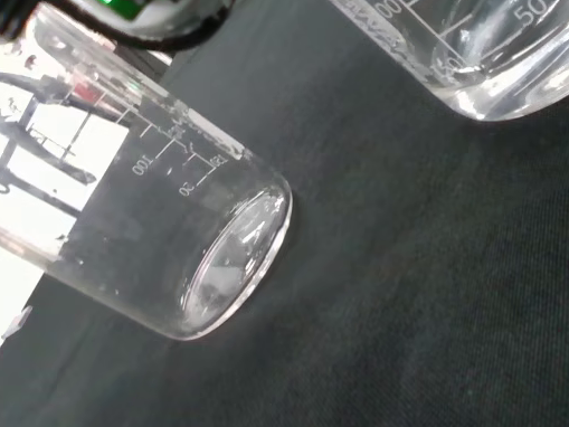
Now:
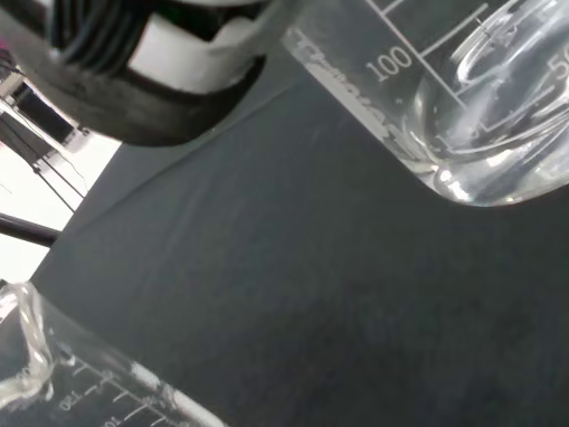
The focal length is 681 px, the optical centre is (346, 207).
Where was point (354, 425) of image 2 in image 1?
[370, 134]
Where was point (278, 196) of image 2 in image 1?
out of view
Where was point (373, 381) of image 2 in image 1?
[391, 93]
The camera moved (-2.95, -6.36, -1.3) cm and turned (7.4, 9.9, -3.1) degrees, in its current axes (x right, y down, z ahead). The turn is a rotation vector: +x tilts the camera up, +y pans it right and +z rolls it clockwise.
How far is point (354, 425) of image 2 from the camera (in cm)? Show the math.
In image 1: (370, 134)
Lens distortion: small
Corrected for the turn = (370, 134) rotated by (-7.4, -9.9, 3.1) degrees = (253, 220)
Parallax in y = 220 − 425 = -205 px
Pixels from centre = 220 − 207 = 13 px
Depth = (focal length × move down − pixels from centre × move ahead) / parallax = (681 × (-6.36) − 13 × (-1.3)) / (-205) = (-4331.16 − (-16.9)) / (-205) = -4314.26 / (-205) = 21.0 cm
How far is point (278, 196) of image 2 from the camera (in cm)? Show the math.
In image 1: out of view, so can't triangulate
Depth ≈ 36.6 cm
